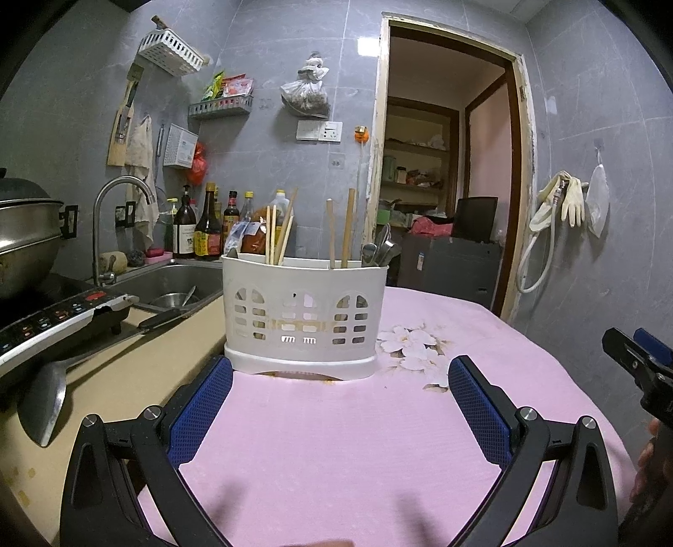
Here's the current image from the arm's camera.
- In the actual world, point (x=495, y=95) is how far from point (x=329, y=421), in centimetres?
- 210.2 cm
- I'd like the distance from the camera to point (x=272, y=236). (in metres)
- 0.320 m
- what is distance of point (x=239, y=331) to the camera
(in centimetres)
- 27.0 cm
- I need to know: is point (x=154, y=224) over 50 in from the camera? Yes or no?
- No
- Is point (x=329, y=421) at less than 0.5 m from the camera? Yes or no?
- Yes
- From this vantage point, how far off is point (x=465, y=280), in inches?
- 54.0 in
